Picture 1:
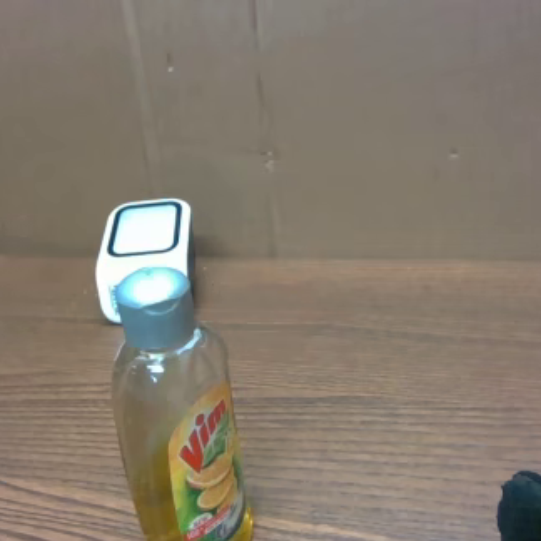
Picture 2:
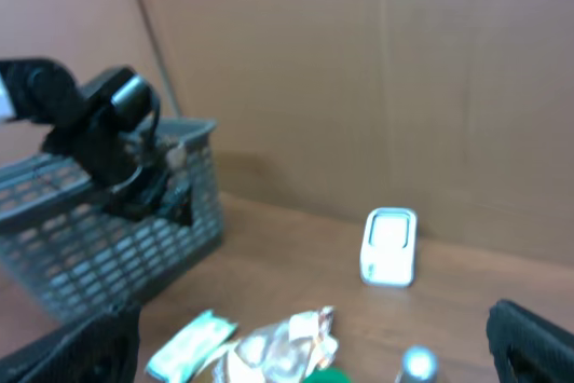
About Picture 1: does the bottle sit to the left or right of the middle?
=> left
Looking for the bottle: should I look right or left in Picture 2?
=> right
